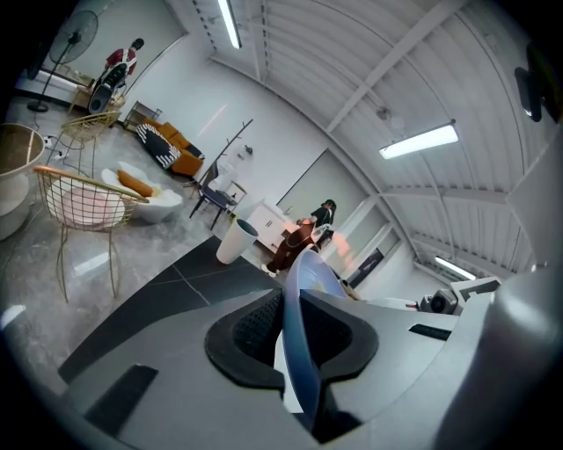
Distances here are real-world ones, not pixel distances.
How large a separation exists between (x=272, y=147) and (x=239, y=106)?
1210mm

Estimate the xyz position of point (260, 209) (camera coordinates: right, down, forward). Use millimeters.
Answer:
(-418, -247, 2245)

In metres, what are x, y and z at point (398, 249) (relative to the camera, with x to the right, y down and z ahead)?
(3.283, 0.735, 3.180)

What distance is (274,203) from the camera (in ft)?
9.035

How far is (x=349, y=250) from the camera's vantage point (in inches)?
127.07

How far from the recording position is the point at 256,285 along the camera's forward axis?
1.238 feet

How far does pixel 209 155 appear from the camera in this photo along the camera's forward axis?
7.806 ft

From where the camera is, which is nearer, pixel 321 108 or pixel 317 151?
pixel 321 108

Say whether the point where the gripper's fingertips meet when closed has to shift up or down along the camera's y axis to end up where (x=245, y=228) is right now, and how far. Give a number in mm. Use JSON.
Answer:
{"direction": "up", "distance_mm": 39}

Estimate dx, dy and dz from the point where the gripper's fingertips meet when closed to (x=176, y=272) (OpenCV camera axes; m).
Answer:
(-0.222, 0.043, 0.100)

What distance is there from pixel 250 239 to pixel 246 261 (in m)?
0.146

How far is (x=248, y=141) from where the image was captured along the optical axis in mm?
2415

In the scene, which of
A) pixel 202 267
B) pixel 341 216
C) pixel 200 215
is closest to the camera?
pixel 202 267

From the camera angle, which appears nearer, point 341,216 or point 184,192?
point 184,192

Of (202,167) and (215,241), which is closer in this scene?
(215,241)

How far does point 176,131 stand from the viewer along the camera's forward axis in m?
2.065

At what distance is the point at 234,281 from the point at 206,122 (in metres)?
3.394

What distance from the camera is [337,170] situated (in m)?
2.806

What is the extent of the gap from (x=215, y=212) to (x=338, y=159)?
2818 millimetres

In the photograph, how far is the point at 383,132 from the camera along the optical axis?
1.547 metres

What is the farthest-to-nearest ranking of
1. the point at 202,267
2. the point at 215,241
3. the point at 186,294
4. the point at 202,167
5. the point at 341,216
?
the point at 341,216 > the point at 202,167 > the point at 215,241 > the point at 202,267 > the point at 186,294

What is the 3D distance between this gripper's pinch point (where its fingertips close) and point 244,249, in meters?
0.262

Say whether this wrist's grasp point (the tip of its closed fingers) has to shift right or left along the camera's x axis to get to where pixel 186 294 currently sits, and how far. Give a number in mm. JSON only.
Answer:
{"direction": "left", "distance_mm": 189}

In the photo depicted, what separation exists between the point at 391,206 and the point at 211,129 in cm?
443.5

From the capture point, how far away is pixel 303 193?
2831mm

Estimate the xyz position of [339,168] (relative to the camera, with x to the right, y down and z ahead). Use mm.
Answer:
(1247, -1278, 2798)

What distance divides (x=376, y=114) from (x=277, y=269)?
252.2cm
